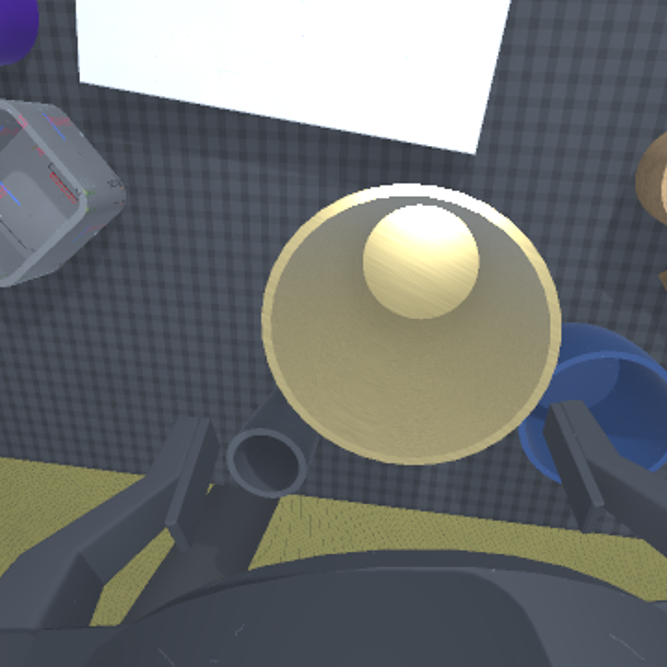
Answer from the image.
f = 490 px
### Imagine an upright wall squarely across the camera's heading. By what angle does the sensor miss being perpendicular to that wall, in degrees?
about 24°

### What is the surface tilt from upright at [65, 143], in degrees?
about 0°

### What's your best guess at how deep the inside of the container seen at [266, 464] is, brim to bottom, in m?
about 0.055 metres

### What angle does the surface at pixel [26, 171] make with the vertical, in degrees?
about 90°

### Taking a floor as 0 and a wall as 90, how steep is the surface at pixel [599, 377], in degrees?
about 0°

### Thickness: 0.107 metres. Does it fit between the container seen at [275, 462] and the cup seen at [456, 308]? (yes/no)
no

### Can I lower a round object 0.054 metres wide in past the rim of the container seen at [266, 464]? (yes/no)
no

